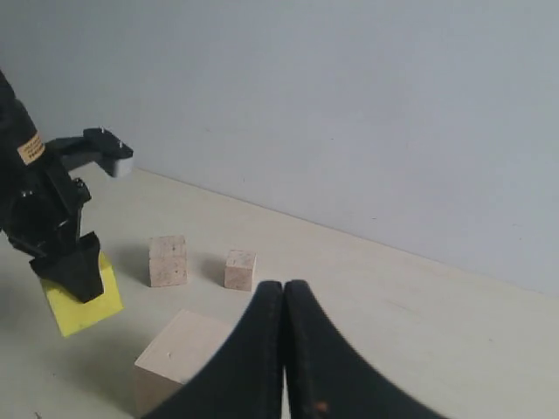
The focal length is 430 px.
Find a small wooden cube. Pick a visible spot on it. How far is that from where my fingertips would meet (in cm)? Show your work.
Where the fingertips would meet: at (283, 313), depth ~ 12.0 cm
Small wooden cube: at (241, 261), depth ~ 60.7 cm
Forward = object depth - fingertip depth = 60.7 - 12.0 = 48.7 cm
Right of the fingertips ~ -5.3 cm
Down from the fingertips ~ 6.3 cm
Distance = sqrt(forward**2 + right**2 + down**2) = sqrt(48.7**2 + (-5.3)**2 + 6.3**2) = 49.4 cm
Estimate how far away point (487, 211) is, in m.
0.65
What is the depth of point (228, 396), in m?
0.07
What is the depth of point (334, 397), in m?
0.07
